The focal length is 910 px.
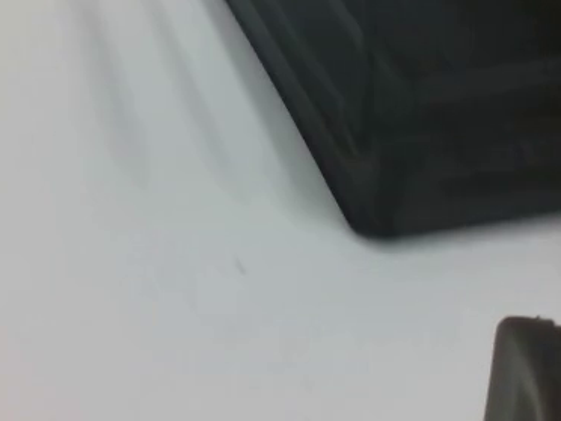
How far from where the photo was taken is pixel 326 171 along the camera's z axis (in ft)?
1.416

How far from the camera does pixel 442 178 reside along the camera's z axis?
1.306 feet

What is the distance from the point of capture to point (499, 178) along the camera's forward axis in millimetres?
407

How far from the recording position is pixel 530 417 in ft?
0.329

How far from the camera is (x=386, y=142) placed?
0.387 meters

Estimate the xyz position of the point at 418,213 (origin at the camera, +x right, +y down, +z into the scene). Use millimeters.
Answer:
(59, 1, 400)

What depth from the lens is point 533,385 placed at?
0.326 feet

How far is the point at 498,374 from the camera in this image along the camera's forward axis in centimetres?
11.7

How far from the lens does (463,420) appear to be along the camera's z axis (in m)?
0.328

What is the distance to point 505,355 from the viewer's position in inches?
4.46
